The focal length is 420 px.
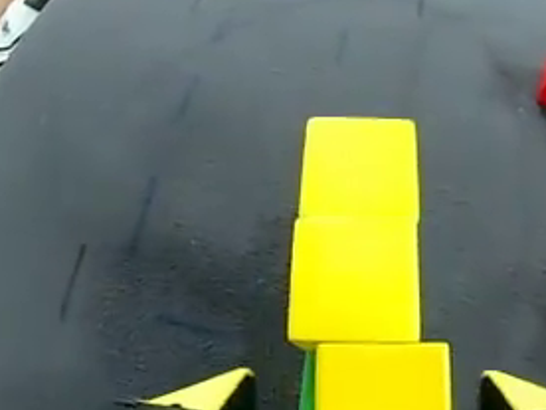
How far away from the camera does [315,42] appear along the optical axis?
24.8 centimetres

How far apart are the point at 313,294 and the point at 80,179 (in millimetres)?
191

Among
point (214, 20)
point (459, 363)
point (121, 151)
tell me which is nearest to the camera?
point (459, 363)

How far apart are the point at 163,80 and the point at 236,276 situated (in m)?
0.139

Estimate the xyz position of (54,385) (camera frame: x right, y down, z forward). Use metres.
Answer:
(-0.121, 0.090, 0.185)

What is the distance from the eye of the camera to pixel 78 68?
0.278m

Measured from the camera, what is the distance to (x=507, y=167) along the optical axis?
192mm

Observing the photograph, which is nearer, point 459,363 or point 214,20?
point 459,363

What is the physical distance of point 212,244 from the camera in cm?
20.2

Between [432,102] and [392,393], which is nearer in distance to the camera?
[392,393]

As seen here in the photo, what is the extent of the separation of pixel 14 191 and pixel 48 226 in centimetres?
4.8

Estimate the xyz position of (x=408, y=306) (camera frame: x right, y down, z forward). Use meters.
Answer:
(0.031, 0.023, 0.090)

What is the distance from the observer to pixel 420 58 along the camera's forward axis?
0.231 m

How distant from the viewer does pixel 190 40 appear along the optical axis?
10.50 inches

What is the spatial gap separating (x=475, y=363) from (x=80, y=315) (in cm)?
19.5

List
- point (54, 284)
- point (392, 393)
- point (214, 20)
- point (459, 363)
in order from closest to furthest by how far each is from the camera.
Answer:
point (392, 393)
point (459, 363)
point (54, 284)
point (214, 20)

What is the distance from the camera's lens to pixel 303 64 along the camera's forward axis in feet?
0.791

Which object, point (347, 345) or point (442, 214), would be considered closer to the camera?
point (347, 345)

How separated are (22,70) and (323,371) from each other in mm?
344

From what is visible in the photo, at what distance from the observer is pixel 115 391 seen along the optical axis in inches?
7.04

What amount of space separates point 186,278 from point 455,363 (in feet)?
0.427

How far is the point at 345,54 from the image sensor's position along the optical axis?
24.0cm

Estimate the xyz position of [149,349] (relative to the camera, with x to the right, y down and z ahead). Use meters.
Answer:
(-0.062, 0.067, 0.185)
